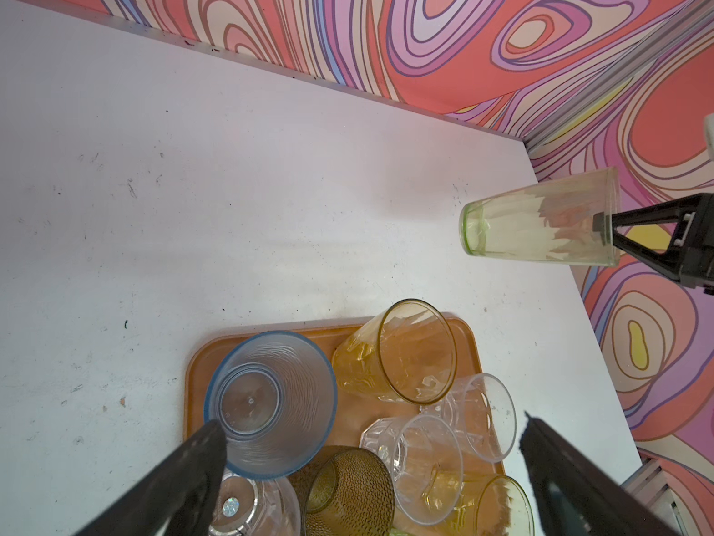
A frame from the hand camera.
1. Is the surface at x=655, y=298 nearer than 1.4 m to the camera or not? True or false?
true
2. Can you tell if the surface at x=580, y=300 is closer to the camera than the surface at x=119, y=171? True or false?
false
3. In this picture, how far from the camera is the surface at x=562, y=64?
0.606 m
